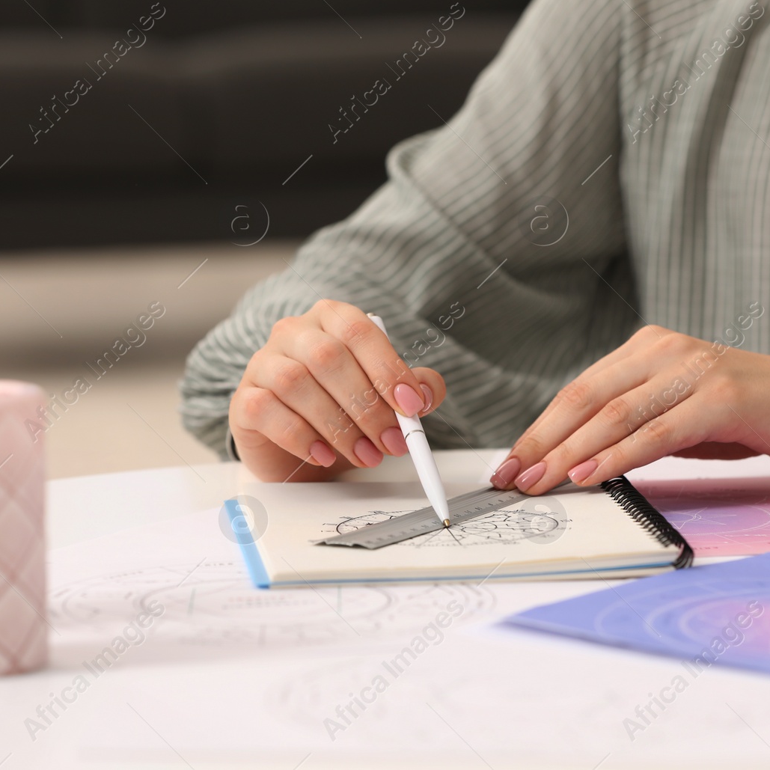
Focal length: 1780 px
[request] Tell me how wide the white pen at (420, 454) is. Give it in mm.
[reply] 10 mm
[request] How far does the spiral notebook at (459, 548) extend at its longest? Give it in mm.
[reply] 211 mm
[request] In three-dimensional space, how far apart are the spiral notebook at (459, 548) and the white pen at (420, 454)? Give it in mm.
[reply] 78 mm
